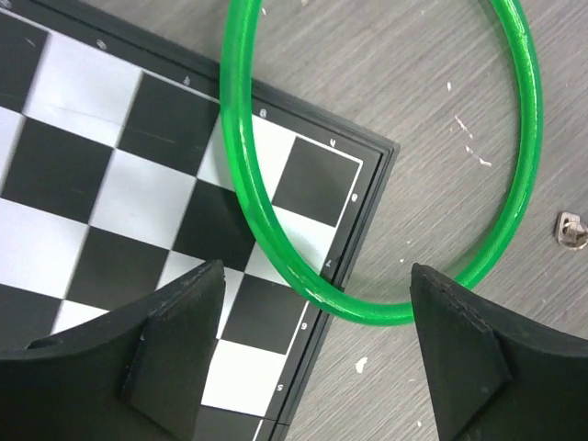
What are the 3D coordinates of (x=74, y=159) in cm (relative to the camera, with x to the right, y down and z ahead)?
(-9.2, -2.6, 17.4)

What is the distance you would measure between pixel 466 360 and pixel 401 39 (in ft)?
0.583

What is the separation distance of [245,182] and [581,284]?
0.242 metres

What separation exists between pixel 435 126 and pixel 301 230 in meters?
0.099

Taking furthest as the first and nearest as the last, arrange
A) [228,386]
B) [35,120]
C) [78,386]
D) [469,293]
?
1. [228,386]
2. [35,120]
3. [469,293]
4. [78,386]

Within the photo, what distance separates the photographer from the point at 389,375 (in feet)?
0.794

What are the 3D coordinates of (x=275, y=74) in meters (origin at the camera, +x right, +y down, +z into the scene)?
(-0.009, -0.073, 0.201)

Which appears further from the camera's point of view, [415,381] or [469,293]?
[415,381]

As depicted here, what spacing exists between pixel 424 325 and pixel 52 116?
0.549ft

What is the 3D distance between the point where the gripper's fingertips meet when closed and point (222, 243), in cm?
5.9

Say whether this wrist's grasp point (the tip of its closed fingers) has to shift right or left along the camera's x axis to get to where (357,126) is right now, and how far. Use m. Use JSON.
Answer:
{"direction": "right", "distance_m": 0.023}

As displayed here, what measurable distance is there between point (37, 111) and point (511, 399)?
0.192 metres

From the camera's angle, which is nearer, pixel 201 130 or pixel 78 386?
pixel 78 386

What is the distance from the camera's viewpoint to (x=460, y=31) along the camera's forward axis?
214 millimetres

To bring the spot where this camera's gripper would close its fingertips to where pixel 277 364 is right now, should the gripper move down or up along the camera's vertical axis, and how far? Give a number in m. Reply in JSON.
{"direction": "down", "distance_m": 0.055}

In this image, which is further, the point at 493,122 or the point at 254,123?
the point at 493,122

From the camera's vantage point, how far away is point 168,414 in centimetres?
9.9

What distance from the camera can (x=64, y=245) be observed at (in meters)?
0.179

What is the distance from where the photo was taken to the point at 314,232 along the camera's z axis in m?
0.198

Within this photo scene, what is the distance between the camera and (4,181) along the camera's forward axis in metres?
0.171

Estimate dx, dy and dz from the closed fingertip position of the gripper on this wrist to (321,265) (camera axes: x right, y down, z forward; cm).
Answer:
(0.6, 0.4, 5.2)

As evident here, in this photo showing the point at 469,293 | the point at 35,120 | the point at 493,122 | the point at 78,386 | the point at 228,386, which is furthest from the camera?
the point at 493,122

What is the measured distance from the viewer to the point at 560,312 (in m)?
0.258

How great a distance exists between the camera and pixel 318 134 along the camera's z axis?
0.624ft

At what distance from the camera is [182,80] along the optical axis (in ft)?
0.578

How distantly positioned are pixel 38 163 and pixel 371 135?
5.80 inches

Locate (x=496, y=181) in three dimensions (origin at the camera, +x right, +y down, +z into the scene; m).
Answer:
(0.124, -0.024, 0.233)
